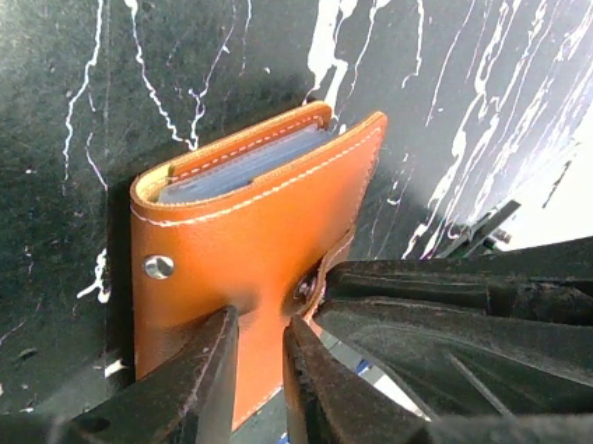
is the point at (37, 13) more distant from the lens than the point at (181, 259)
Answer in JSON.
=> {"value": false}
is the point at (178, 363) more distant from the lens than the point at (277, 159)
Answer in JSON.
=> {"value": false}
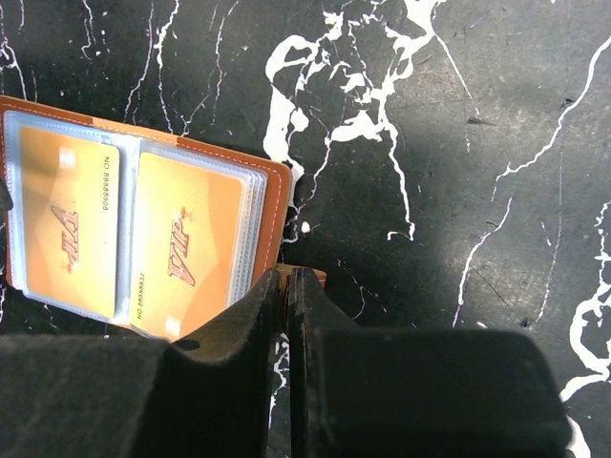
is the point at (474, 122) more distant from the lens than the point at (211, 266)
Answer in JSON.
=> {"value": false}
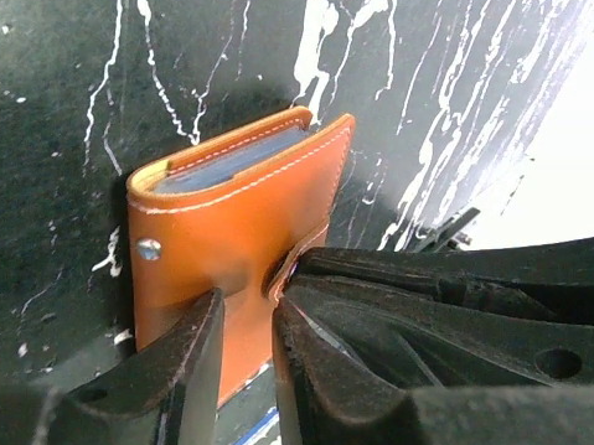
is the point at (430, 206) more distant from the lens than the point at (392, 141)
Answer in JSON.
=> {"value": true}
